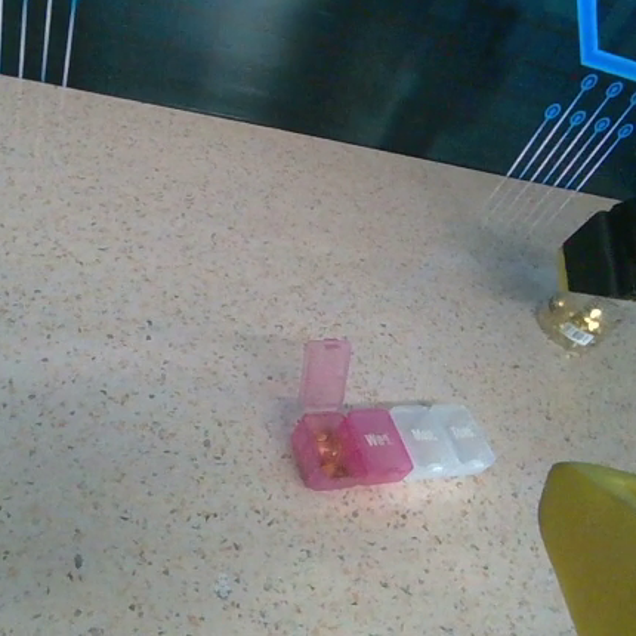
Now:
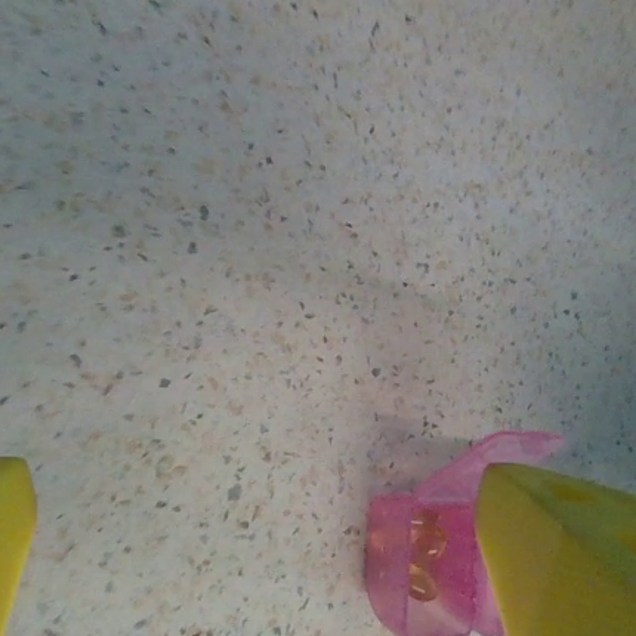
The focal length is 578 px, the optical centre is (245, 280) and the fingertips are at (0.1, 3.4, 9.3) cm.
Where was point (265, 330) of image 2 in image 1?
[199, 367]
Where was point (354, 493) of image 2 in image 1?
[279, 437]
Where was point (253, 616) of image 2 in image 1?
[239, 504]
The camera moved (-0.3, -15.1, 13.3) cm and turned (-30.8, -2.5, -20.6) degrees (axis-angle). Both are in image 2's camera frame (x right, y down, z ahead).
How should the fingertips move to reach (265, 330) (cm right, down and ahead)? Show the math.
Match in image 1: (199, 367)
Lens distortion: small
With the camera's turn undone = (199, 367) rotated by (30.8, 2.5, 20.6) degrees = (252, 32)
Disparity in y = 32 - 330 = -298 px
Pixels from centre = 32 - 280 = -248 px
Depth = (focal length · move down - pixels from centre · move ahead) / disparity = (578 · (-15.1) - (-248) · 13.3) / (-298) = (-8727.8 - (-3298.4)) / (-298) = -5429.4 / (-298) = 18.2 cm
Right of the camera = (x - centre x) · depth / focal length = (265 - 245) · 18.2 / 578 = 0.6 cm
Down from the camera = (y - centre y) · depth / focal length = (330 - 280) · 18.2 / 578 = 1.6 cm
From the fingertips = (right, down, depth) - fingertips = (0.6, 1.6, 18.2) - (0.1, 3.4, 9.3) = (0.5, -1.8, 8.9) cm
Between the fingers? no
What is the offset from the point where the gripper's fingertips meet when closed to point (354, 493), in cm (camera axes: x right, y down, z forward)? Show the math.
Match in image 1: (279, 437)
Lens distortion: small
With the camera's turn undone = (279, 437) rotated by (30.8, 2.5, 20.6) degrees = (303, 132)
Disparity in y = 132 - 493 = -361 px
Pixels from centre = 132 - 280 = -148 px
Depth = (focal length · move down - pixels from centre · move ahead) / disparity = (578 · (-15.1) - (-148) · 13.3) / (-361) = (-8727.8 - (-1968.4)) / (-361) = -6759.4 / (-361) = 18.7 cm
Right of the camera = (x - centre x) · depth / focal length = (354 - 245) · 18.7 / 578 = 3.5 cm
Down from the camera = (y - centre y) · depth / focal length = (493 - 280) · 18.7 / 578 = 6.9 cm
From the fingertips = (right, down, depth) - fingertips = (3.5, 6.9, 18.7) - (0.1, 3.4, 9.3) = (3.4, 3.5, 9.4) cm
Between the fingers? no
